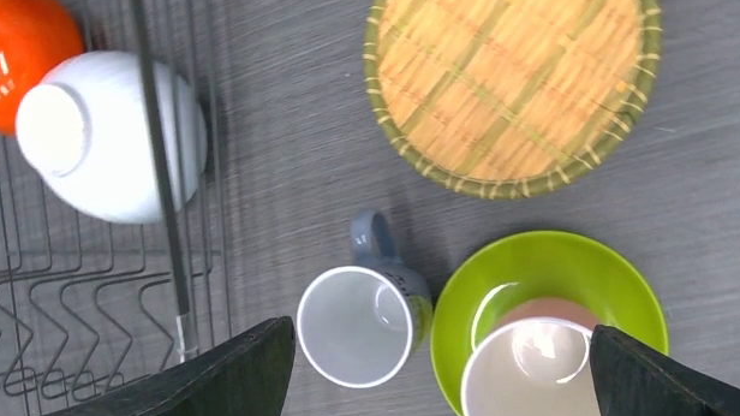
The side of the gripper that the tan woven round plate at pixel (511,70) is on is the right.
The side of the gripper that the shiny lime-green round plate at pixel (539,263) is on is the right.
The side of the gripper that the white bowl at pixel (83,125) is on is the left.
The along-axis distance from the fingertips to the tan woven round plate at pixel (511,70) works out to 22.5 cm.
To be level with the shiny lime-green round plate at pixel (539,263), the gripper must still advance 13.8 cm.
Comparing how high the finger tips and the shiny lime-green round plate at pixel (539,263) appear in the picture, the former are lower.
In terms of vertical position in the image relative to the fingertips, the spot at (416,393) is further down.
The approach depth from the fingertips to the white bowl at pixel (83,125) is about 18.0 cm.
